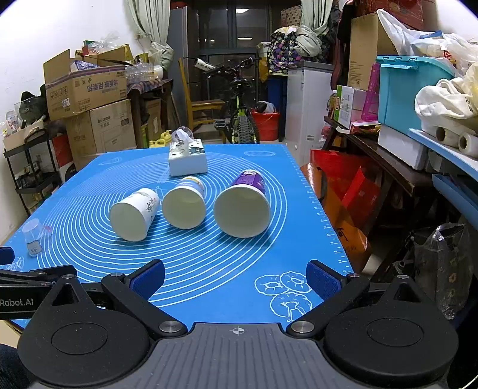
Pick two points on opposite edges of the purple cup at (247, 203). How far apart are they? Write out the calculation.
Real size ≈ 7.7 cm
Edges: (213, 212), (267, 199)
Apparent size = √((267 - 213)² + (212 - 199)²) = 56 px
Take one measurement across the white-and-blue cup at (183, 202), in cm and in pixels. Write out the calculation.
Real size ≈ 6.6 cm
Edges: (162, 203), (205, 202)
Apparent size = √((205 - 162)² + (203 - 202)²) = 43 px
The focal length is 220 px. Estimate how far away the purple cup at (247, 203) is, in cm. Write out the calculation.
Depth = focal length × real size / apparent size = 220 × 7.7 / 56 = 30.2 cm
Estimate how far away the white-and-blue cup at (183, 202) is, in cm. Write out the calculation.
Depth = focal length × real size / apparent size = 220 × 6.6 / 43 = 33.8 cm
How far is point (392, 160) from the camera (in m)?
0.60
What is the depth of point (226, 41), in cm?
249.6
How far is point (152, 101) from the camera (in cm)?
151.3
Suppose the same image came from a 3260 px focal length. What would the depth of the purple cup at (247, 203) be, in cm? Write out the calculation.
Depth = focal length × real size / apparent size = 3260 × 7.7 / 56 = 448.2 cm
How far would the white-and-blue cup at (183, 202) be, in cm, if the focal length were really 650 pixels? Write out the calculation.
Depth = focal length × real size / apparent size = 650 × 6.6 / 43 = 99.8 cm
